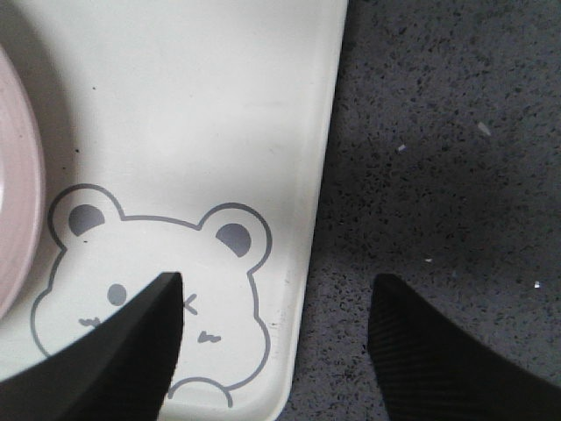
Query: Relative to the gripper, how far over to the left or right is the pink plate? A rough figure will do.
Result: The left/right displacement of the pink plate relative to the tool tip is 116 millimetres left.
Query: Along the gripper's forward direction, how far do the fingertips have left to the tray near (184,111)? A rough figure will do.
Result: The along-axis distance from the fingertips to the tray near (184,111) works out to 92 millimetres.
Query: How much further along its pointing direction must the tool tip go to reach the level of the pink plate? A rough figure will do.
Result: Moving straight along its axis, the tool tip reaches the level of the pink plate after 84 millimetres.
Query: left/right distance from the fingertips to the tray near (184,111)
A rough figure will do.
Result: Seen from the wrist camera, the tray near (184,111) is offset from the fingertips by 42 millimetres left.
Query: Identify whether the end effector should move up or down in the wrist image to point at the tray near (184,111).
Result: In this camera frame, the fingers aim at the tray near (184,111) once they move up.
